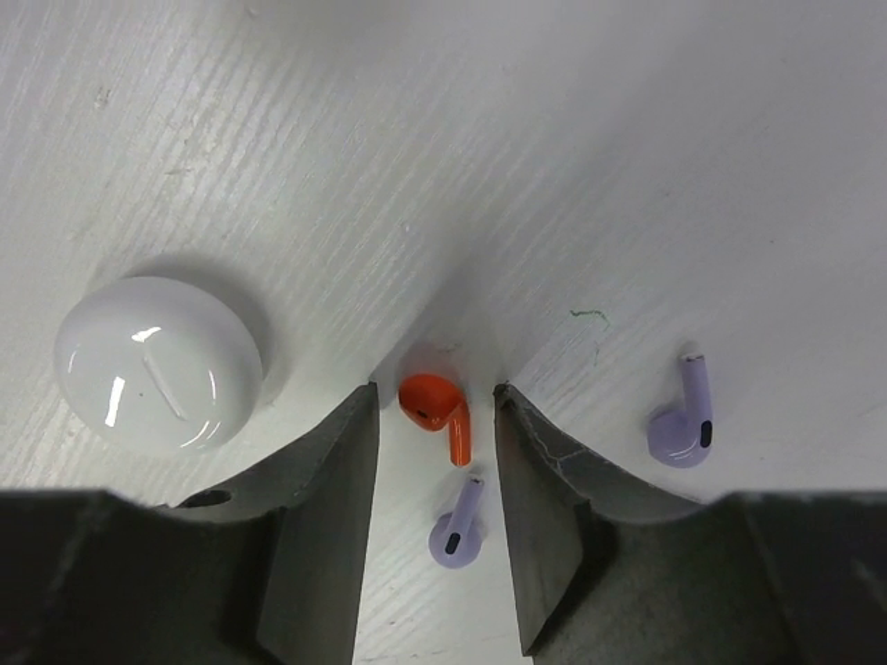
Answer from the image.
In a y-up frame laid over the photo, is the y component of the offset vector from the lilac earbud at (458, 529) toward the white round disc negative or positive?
positive
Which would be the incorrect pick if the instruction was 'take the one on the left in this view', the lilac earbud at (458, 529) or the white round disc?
the lilac earbud
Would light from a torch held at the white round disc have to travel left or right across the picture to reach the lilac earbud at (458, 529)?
right
